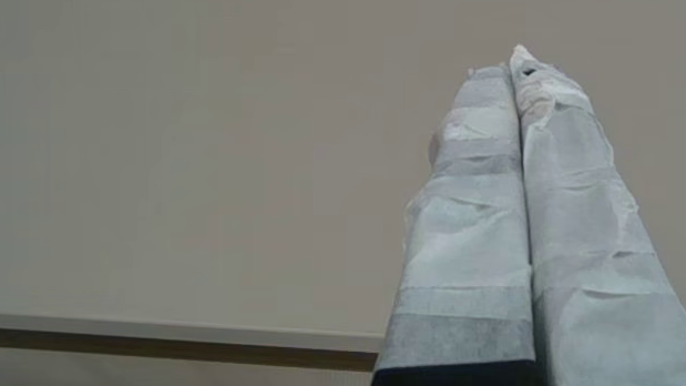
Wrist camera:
Estimate the distance between the camera and the spot at pixel (155, 23). Roughly is fine.
Answer:
30 cm
What's the 3D distance the spot at pixel (339, 372) to the spot at pixel (262, 308)? Roughly is fine.
Answer:
3 cm
Camera-to-spot at pixel (339, 372) range? Roughly is fine.
Answer:
23 cm
What's the range from the camera to the spot at pixel (677, 171)? Roughly is fine.
Answer:
24 cm
